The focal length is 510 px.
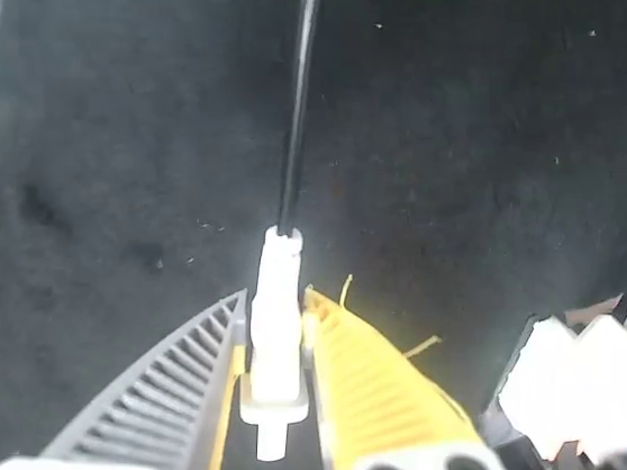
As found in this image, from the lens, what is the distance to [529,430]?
0.820ft

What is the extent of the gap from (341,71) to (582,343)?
0.519 ft

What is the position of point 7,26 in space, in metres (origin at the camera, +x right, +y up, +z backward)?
(-0.084, 0.057, -0.140)

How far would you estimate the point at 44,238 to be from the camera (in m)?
0.174

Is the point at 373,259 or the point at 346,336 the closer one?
the point at 346,336

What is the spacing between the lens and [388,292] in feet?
0.693

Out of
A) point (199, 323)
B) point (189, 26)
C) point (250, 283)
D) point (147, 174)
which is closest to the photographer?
point (199, 323)

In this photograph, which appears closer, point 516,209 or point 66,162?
point 66,162

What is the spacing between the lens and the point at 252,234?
185 millimetres

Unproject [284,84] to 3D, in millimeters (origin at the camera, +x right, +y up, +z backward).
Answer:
(-9, 47, -160)

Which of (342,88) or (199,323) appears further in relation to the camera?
(342,88)

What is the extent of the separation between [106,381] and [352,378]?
0.484 feet

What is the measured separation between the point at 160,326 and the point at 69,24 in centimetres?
11.1

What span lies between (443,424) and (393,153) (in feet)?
0.363

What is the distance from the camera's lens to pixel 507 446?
27.5cm

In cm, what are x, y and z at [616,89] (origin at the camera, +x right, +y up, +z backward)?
(10.7, 5.1, -18.1)

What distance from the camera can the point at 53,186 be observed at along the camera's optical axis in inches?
6.48

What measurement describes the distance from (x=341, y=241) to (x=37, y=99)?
0.110 m

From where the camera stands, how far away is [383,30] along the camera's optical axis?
15.7 cm

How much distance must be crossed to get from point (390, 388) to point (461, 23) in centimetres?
11.8

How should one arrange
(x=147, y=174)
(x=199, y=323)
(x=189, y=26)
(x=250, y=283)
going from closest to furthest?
(x=199, y=323)
(x=189, y=26)
(x=147, y=174)
(x=250, y=283)

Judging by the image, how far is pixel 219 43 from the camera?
0.494 feet

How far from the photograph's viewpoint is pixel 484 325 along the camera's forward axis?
229 millimetres
